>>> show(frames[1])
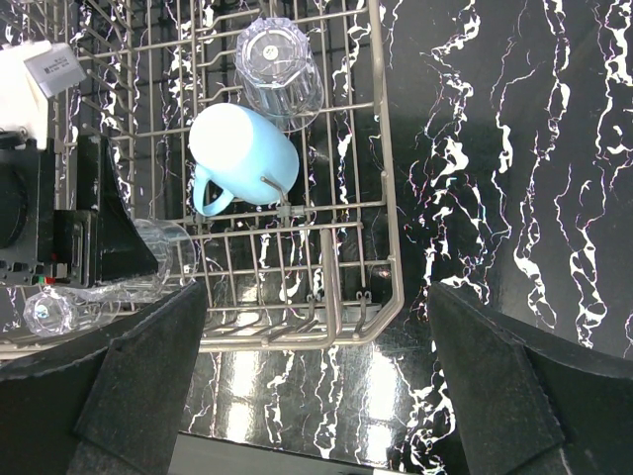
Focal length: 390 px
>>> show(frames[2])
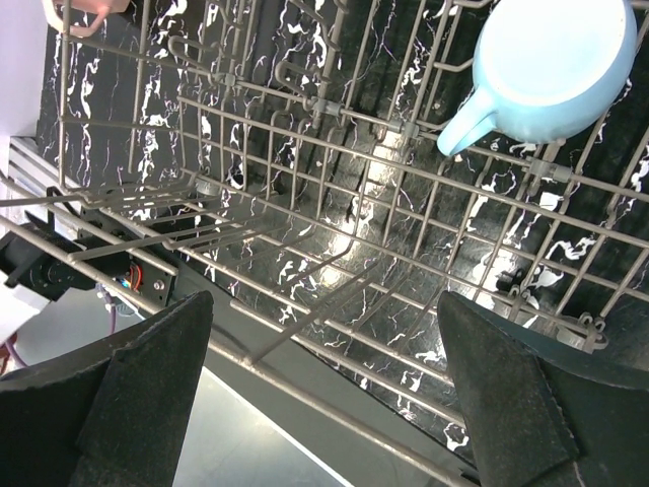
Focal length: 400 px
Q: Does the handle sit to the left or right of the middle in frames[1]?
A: left
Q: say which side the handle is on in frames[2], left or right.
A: right
